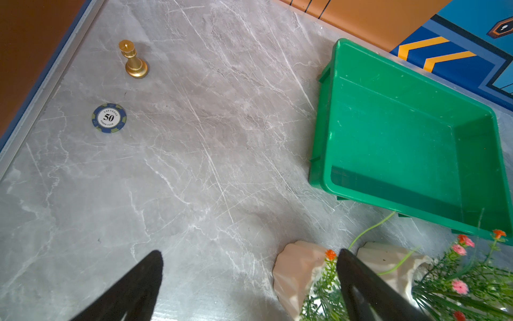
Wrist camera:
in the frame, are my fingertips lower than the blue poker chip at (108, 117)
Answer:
yes
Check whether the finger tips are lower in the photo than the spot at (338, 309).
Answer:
no
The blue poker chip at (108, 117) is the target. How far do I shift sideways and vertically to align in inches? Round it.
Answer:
left by 8 inches, then up by 1 inch
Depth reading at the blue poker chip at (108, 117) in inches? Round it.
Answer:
about 10 inches
